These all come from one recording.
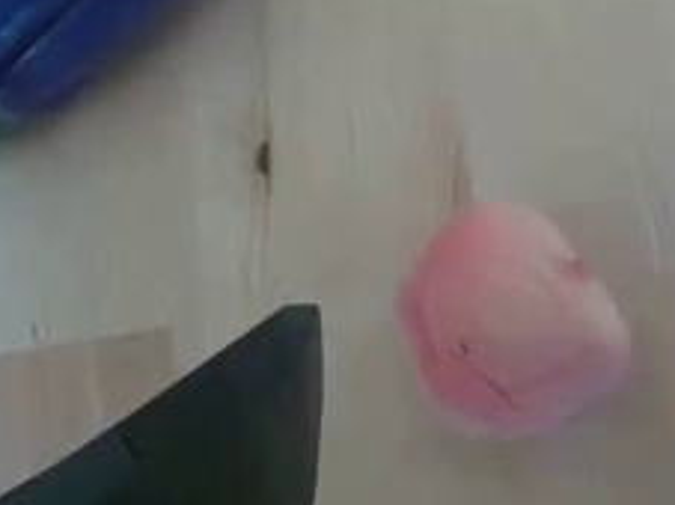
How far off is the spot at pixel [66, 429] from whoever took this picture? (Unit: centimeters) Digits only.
17
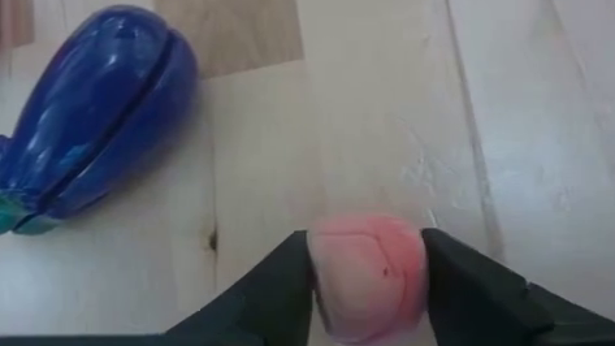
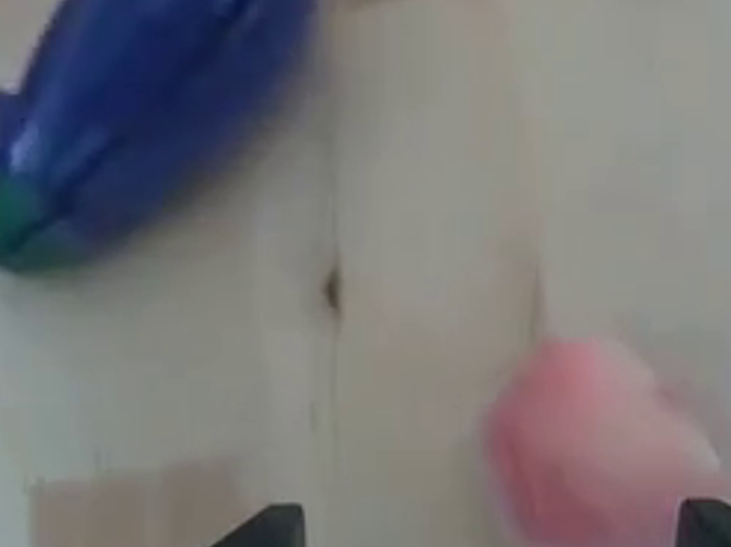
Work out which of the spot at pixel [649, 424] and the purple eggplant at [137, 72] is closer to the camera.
spot at pixel [649, 424]
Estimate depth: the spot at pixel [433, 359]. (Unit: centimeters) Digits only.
15
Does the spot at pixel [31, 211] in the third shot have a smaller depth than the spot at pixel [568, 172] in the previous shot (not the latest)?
No.
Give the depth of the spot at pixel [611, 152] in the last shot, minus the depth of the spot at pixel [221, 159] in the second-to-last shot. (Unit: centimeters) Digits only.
3
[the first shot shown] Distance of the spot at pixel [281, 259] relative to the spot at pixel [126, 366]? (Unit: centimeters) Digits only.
3
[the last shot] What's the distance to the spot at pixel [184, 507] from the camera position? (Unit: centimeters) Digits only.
16
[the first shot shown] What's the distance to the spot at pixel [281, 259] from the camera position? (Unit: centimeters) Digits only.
16
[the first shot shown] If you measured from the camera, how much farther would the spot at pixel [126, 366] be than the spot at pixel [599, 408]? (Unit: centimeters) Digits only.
2
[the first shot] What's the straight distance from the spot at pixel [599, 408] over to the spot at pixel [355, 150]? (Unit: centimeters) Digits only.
6
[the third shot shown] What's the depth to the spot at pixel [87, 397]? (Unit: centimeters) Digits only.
17
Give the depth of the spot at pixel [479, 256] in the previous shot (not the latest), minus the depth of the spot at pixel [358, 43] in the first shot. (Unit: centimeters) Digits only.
-8
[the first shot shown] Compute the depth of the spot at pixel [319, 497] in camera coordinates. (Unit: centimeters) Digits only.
15
